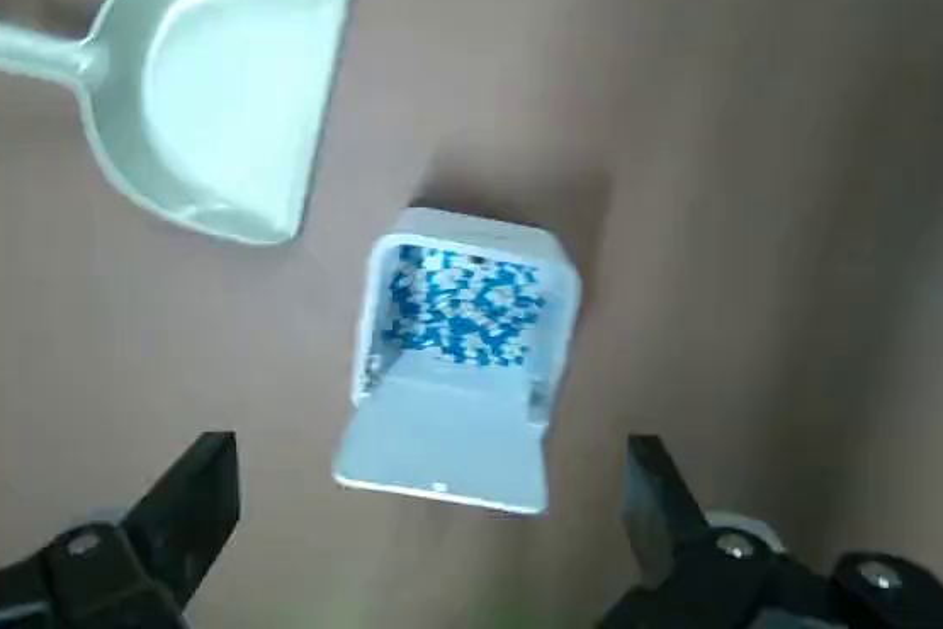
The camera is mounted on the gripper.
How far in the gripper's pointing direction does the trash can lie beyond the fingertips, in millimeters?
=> 433
